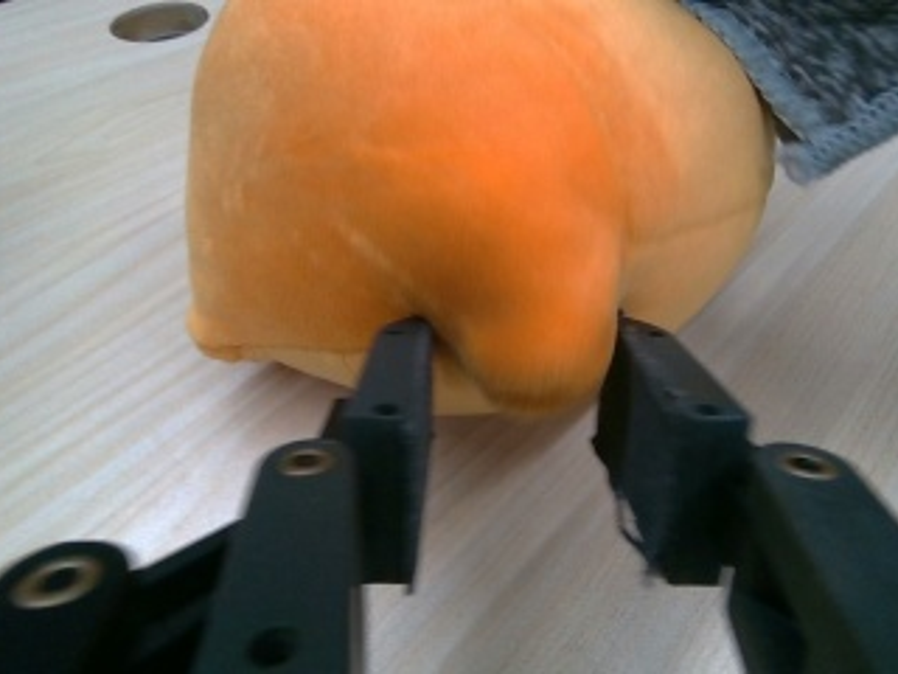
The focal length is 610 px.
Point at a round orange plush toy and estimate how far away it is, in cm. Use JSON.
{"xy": [481, 164], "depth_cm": 10.1}
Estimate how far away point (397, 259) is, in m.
0.09
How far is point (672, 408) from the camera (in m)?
0.07
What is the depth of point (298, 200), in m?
0.11
